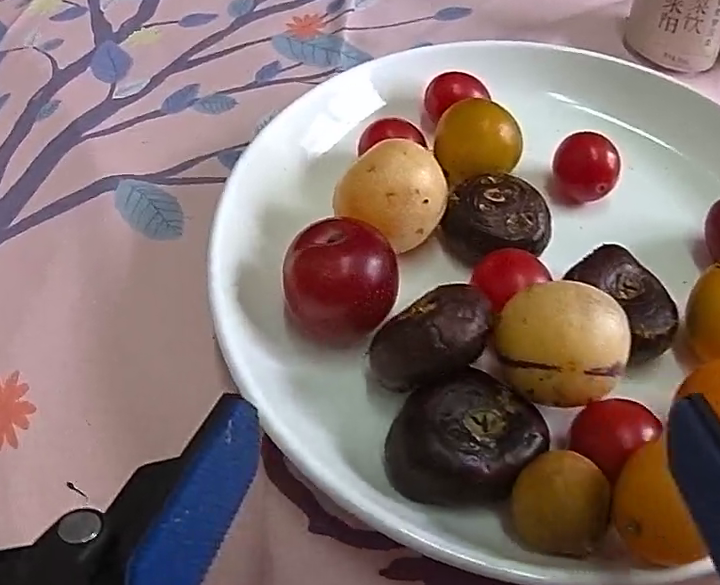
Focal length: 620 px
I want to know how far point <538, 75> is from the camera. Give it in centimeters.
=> 28.7
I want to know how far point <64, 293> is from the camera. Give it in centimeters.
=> 23.4
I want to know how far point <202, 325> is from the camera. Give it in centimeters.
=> 22.5
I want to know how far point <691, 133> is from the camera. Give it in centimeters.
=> 26.3
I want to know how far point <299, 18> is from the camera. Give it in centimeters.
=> 36.8
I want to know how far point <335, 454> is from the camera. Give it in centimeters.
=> 17.1
